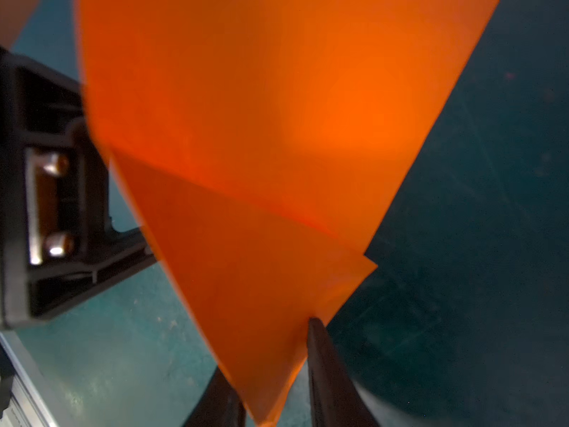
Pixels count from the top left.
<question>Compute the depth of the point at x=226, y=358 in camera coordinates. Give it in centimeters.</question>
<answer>7.1 cm</answer>
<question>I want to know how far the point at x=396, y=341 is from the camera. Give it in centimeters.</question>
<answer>9.3 cm</answer>
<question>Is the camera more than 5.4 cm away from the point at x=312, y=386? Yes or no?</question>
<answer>Yes</answer>
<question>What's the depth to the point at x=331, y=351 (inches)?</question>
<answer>3.1 in</answer>
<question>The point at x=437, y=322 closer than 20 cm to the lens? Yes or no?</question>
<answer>Yes</answer>
